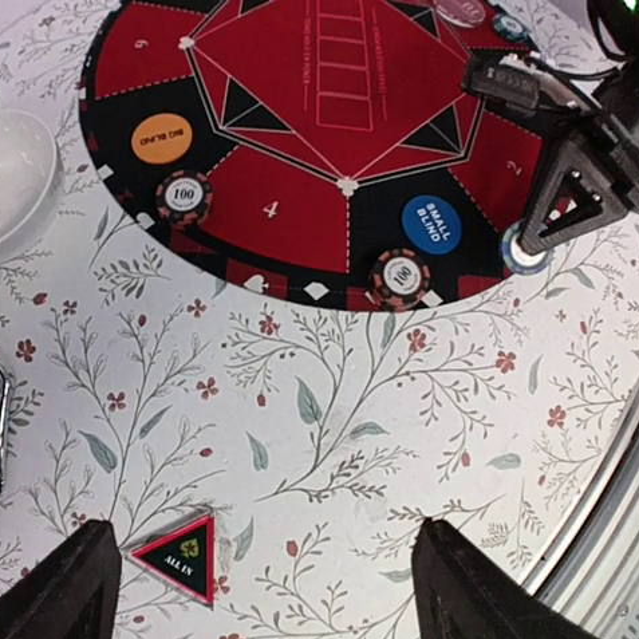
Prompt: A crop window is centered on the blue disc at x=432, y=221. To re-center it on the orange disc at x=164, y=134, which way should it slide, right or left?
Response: Left

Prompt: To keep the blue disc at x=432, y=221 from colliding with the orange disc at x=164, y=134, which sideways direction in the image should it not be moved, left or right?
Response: Left

